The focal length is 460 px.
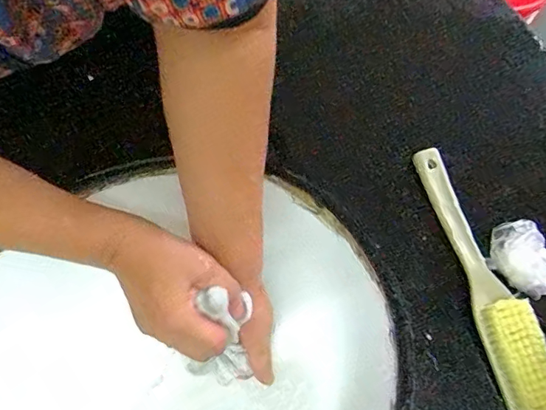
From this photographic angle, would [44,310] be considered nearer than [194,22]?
No

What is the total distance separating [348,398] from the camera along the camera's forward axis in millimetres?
464

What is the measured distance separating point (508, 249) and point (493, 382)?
4.04 inches

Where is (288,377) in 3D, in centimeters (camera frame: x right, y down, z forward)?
(1.6, 18.6, 49.0)

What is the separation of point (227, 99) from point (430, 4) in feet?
0.88

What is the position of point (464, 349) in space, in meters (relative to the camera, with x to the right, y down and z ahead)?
(0.151, 0.114, 0.362)

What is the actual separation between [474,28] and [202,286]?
1.222 ft

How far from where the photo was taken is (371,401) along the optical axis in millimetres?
452

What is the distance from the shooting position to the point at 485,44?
0.48 m

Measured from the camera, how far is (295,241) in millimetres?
499

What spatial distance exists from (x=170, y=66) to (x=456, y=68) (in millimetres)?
286

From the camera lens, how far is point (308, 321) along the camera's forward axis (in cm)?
49.3

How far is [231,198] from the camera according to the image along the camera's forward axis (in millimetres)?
370

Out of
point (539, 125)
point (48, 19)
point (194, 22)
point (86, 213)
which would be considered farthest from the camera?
point (539, 125)

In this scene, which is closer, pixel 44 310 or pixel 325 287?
pixel 325 287

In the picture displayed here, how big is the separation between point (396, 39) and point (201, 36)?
228 mm

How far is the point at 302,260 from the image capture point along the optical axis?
1.632 ft

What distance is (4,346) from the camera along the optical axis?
2.433ft

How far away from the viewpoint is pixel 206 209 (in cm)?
37.7

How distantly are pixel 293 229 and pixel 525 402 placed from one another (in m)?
0.26

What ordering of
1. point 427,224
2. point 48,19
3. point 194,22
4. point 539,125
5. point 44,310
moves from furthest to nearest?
point 44,310 → point 539,125 → point 427,224 → point 48,19 → point 194,22

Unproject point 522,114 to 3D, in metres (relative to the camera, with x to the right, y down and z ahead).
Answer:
(0.236, -0.085, 0.449)
